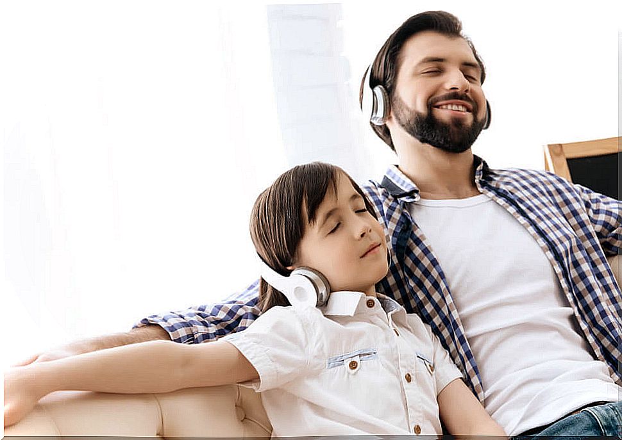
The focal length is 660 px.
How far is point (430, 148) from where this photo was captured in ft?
5.03

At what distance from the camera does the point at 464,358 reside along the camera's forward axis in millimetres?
1228

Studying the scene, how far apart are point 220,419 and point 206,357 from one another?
0.09 meters

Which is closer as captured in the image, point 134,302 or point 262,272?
point 262,272

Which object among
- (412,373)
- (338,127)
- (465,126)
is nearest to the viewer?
(412,373)

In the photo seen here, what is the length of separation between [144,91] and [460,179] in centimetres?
78

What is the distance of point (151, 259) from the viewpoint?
1581 millimetres

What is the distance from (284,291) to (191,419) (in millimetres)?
273

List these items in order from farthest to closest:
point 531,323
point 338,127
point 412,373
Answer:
point 338,127
point 531,323
point 412,373

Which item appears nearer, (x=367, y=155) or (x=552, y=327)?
(x=552, y=327)

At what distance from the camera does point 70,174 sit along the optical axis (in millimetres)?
1484

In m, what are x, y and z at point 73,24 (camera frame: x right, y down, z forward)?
(-0.54, -0.45, 1.52)

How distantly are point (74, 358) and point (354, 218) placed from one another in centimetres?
50

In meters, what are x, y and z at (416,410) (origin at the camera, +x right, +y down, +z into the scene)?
(0.16, 0.29, 1.01)

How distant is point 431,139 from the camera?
4.95ft

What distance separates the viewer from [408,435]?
38.1 inches

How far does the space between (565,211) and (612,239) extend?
12 centimetres

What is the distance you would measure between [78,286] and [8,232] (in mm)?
187

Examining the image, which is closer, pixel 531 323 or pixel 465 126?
pixel 531 323

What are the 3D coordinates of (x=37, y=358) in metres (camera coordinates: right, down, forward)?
(-0.36, 0.18, 0.88)

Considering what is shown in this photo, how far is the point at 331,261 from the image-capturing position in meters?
1.09

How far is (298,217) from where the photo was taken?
1.11 metres

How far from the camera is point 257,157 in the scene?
1.80 metres
